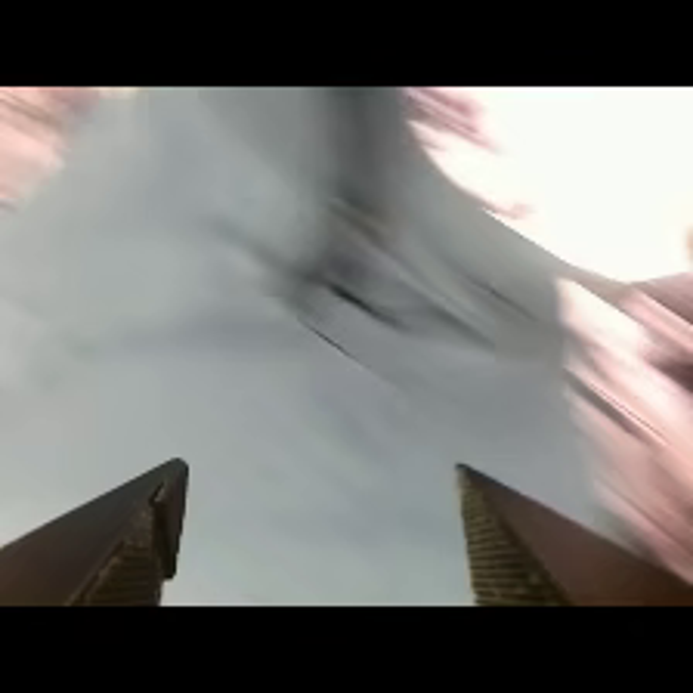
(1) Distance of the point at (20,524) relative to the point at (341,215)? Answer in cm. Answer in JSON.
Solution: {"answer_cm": 37}
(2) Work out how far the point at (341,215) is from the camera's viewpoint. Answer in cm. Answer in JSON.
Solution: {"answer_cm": 28}
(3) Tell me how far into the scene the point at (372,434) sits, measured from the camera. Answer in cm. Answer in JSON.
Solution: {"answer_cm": 32}
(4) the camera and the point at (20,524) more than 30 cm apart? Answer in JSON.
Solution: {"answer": true}
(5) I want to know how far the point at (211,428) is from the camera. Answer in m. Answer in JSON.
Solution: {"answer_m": 0.38}
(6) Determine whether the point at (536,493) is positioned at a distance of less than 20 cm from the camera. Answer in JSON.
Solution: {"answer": false}
